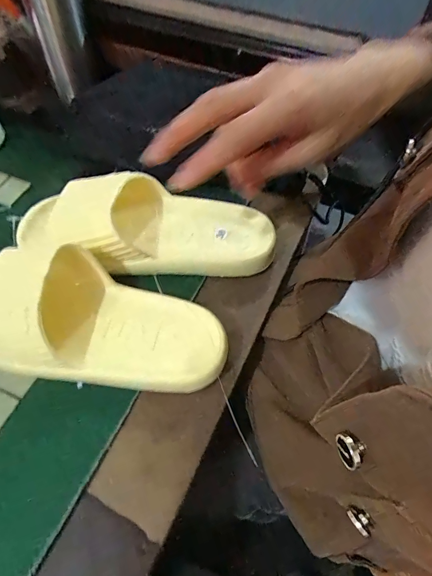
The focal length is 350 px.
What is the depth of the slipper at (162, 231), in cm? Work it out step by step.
Edges: (20, 220), (275, 228)
Physical span across the line of sight ≈ 25.0 cm
Span in the image = sqrt((275 - 20)^2 + (228 - 220)^2) = 255 px
Depth = focal length * physical span / span in the image = 350 * 25.0 / 255 = 34.3 cm
